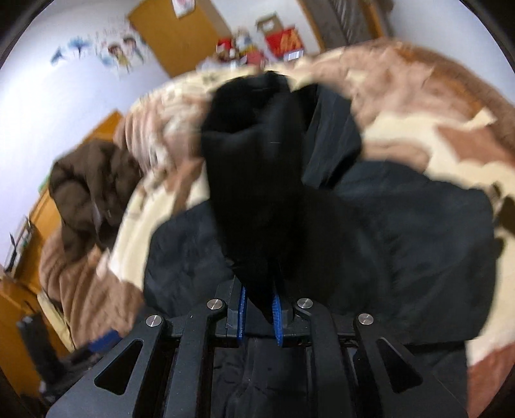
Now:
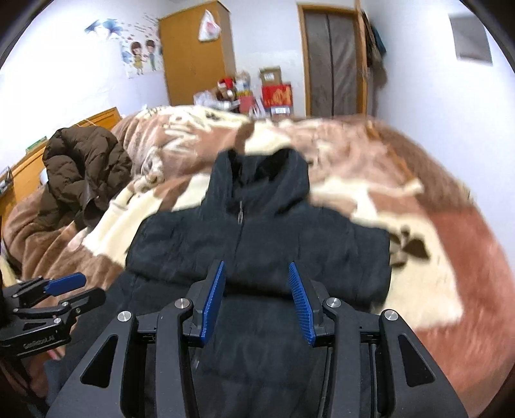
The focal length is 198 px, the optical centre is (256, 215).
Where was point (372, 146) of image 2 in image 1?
[414, 68]
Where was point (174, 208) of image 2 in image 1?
[189, 200]
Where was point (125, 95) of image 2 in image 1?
[122, 95]
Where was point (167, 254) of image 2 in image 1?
[180, 281]
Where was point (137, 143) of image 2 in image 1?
[138, 138]
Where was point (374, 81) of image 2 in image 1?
[380, 5]
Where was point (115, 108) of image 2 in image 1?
[115, 110]
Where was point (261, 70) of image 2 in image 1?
[257, 21]
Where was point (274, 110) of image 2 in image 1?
[286, 57]
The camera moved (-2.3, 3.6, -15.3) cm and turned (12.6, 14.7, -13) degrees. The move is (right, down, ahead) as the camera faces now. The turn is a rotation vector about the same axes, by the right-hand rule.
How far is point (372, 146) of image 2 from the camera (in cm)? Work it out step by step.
Match in image 1: (414, 68)
Lens distortion: too large to triangulate
Depth by eye ~ 68.3 cm
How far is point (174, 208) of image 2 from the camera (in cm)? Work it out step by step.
Match in image 1: (189, 200)
Lens distortion: too large to triangulate
Depth by eye ~ 53.3 cm
